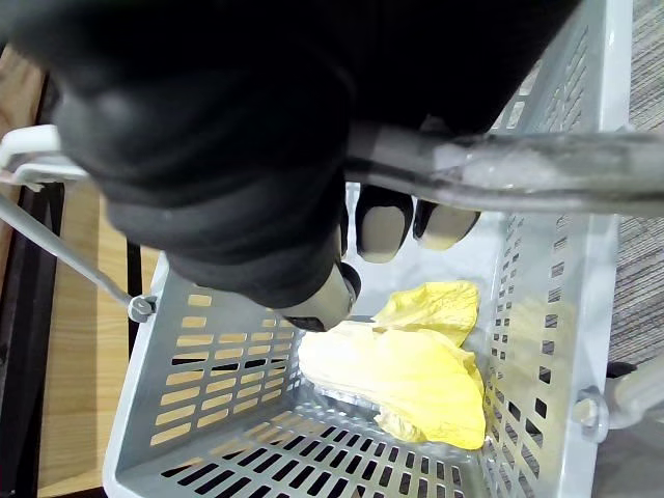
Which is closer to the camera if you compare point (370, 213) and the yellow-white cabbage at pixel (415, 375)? point (370, 213)
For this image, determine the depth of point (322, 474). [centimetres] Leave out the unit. 24.8
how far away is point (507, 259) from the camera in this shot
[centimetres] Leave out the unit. 28.3
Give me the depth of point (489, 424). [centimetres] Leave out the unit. 26.4
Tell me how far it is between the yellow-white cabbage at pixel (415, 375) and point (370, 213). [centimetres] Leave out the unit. 24.6
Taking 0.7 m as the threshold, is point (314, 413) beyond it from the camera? No.
